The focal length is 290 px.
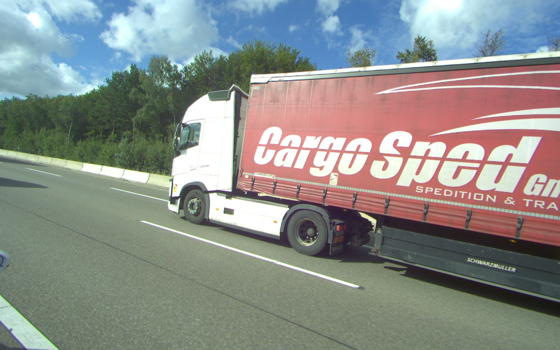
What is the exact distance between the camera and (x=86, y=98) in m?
72.2

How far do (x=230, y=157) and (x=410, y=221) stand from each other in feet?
15.3

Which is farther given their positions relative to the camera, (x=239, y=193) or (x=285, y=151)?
(x=239, y=193)

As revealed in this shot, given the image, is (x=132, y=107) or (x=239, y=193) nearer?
(x=239, y=193)

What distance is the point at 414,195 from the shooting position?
17.5 feet

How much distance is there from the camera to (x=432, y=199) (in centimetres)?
517

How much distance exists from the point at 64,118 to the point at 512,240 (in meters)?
91.5

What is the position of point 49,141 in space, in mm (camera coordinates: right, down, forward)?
(-55909, -9561, 69524)

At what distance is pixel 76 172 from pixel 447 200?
29249 millimetres

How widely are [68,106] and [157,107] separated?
36.5m

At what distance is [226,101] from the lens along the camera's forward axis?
8.09 metres

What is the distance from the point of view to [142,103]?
5733 cm

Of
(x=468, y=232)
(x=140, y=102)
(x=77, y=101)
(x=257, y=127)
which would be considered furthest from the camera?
(x=77, y=101)

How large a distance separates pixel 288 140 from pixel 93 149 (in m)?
64.8

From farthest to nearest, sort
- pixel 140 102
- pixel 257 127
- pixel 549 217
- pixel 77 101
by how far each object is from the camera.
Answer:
pixel 77 101
pixel 140 102
pixel 257 127
pixel 549 217

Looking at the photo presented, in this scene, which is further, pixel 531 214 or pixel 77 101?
pixel 77 101

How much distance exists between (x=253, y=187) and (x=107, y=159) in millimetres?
54737

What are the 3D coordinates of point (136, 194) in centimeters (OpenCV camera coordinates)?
(-727, 54, 1441)

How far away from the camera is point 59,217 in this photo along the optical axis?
6.86 metres

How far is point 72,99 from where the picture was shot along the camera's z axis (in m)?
73.6

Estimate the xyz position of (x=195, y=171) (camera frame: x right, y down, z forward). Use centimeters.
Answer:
(-252, -34, 846)

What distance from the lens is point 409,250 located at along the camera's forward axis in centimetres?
555

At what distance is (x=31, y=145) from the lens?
77426mm
